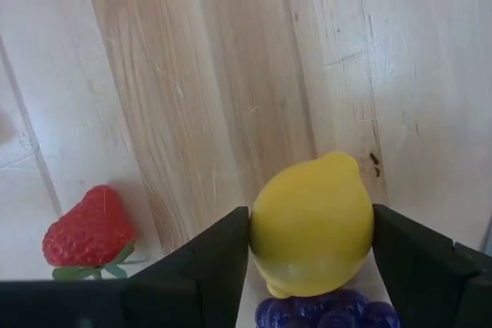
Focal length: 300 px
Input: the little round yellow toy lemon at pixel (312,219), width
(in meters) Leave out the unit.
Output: 0.04
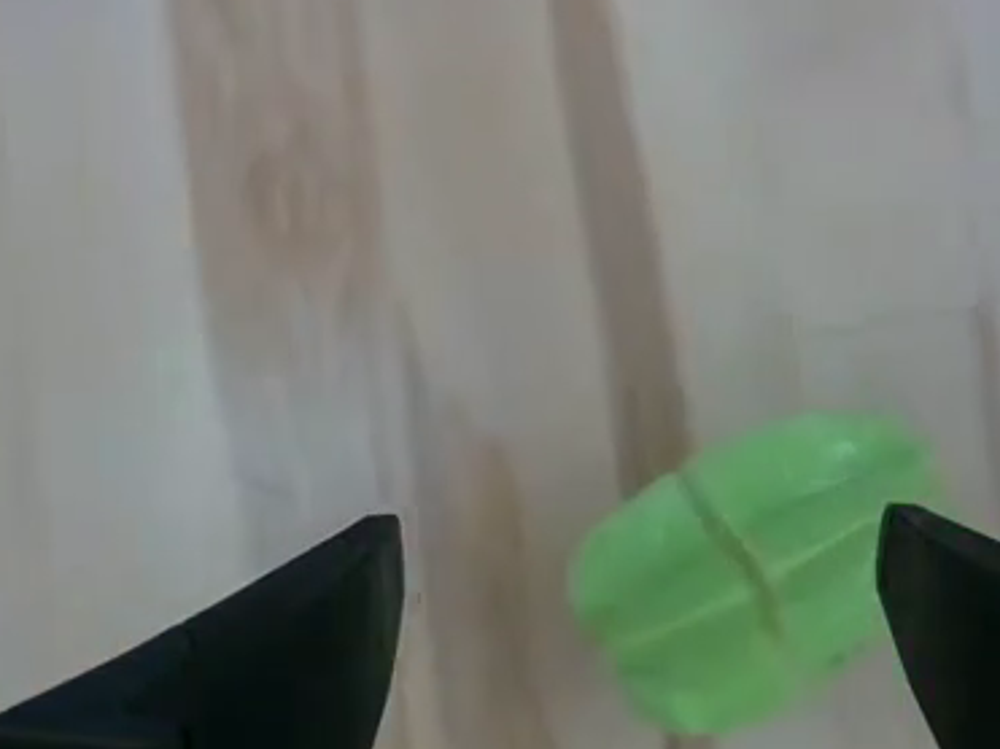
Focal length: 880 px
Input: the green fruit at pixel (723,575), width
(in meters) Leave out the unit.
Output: 0.05
